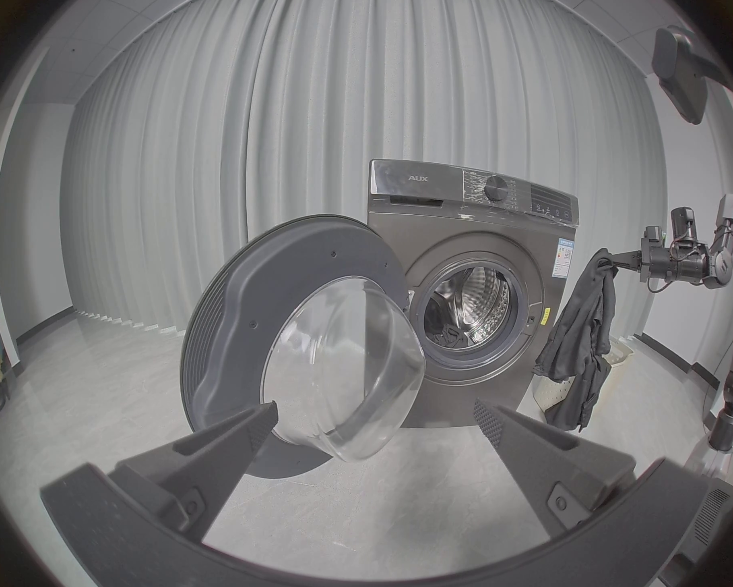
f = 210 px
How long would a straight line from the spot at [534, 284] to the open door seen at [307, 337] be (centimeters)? About 60.4cm.
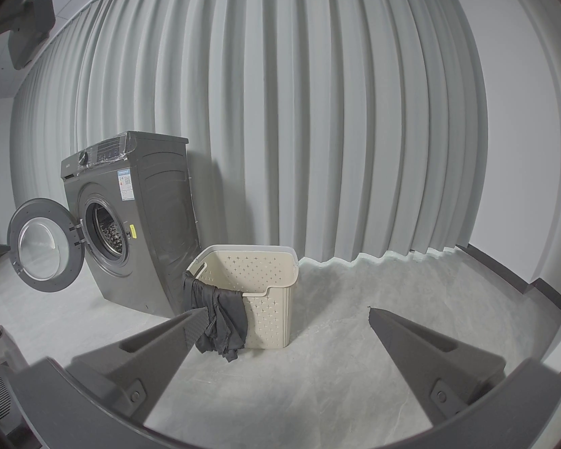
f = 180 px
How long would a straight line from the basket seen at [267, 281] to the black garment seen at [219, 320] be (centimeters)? About 31.9cm.
